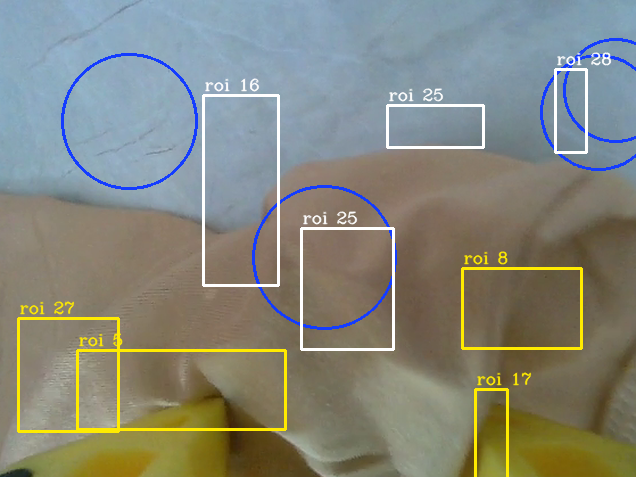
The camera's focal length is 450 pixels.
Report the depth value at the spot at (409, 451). 77 millimeters
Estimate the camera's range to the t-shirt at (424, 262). 81 millimeters
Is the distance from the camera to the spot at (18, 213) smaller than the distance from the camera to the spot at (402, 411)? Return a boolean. false
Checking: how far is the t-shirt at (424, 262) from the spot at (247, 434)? 51 millimeters
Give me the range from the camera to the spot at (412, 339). 76 millimeters
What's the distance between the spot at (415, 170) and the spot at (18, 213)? 131 millimeters
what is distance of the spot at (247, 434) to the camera 92 millimeters
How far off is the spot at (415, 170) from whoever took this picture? 93 millimeters
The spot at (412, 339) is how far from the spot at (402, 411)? 13 millimeters
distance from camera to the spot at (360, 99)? 97 millimeters
